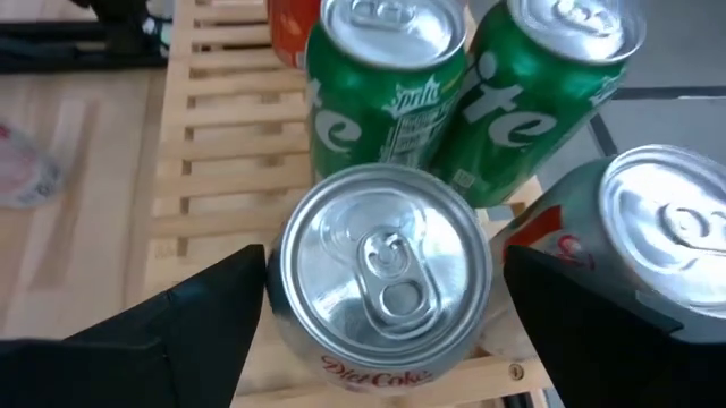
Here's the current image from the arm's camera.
Prompt: If a printer prints this photo starting from its top edge, which of the red can @ (x=286, y=28) or the silver canned beverage @ (x=629, y=219) gets printed first?
Response: The red can.

Prompt: In a NumPy image array indexed as img[row, col] with row 0 at the top, is the row index of the silver canned beverage @ (x=629, y=219) larger than that of the red can @ (x=286, y=28)?
Response: Yes.

Prompt: Along the camera's left-right direction, which way would the red can @ (x=286, y=28) have to move to get closer to the Diet Coke can @ (x=28, y=169): left or right?
Response: Left.

Prompt: With only the camera's flash as light, would the Diet Coke can @ (x=28, y=169) receive more flash light than the silver canned beverage @ (x=629, y=219)?
Response: No.

Prompt: If my eyes are on the Diet Coke can @ (x=28, y=169) and I'm where the camera is, should I glance left or right to spot the silver canned beverage @ (x=629, y=219)?
Response: Right.

Prompt: Which of the red can @ (x=286, y=28) or the silver canned beverage @ (x=629, y=219) could be slid right, as the camera sees it, without getting any closer to the other?
Response: The silver canned beverage.

